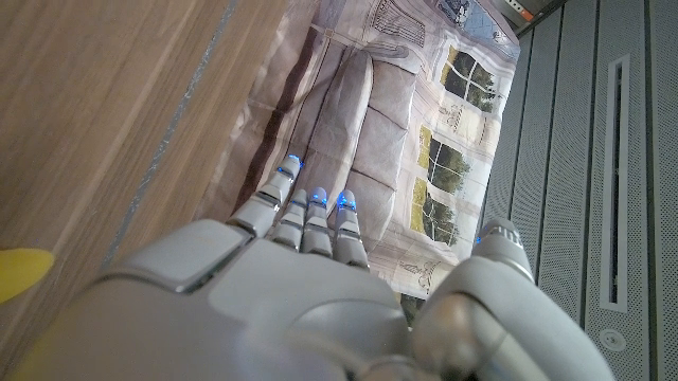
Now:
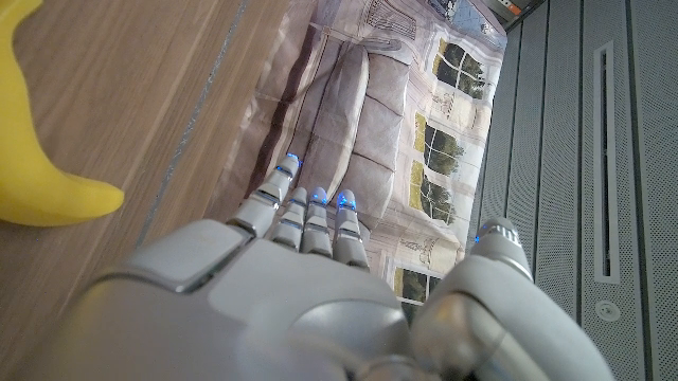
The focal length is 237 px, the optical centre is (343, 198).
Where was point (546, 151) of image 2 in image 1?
[553, 166]
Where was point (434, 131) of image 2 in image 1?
[440, 145]
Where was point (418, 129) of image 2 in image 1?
[423, 144]
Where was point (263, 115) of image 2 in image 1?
[256, 125]
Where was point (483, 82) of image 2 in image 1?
[493, 94]
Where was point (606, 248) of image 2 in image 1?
[613, 272]
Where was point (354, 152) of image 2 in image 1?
[353, 169]
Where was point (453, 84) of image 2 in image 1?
[462, 95]
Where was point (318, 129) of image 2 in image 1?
[315, 142]
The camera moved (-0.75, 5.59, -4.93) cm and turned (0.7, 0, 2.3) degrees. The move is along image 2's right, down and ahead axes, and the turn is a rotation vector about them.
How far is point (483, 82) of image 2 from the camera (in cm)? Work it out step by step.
In image 1: (493, 94)
Lens distortion: small, but non-square pixels can throw off triangulation
Depth by eye ≈ 96.6 cm
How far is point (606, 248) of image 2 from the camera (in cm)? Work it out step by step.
In image 1: (613, 272)
Lens distortion: small
Without the rotation = (613, 272) rotated by (-0.7, 0, -2.3) degrees = (617, 264)
Parallax in y = 264 - 248 = 16 px
Pixels from centre = 264 - 198 = 66 px
Depth = (focal length * move down - pixels from centre * move ahead) / parallax = (237 * 5.59 - 66 * (-4.93)) / 16 = (1324.83 - (-325.38)) / 16 = 1650.21 / 16 = 103.1 cm
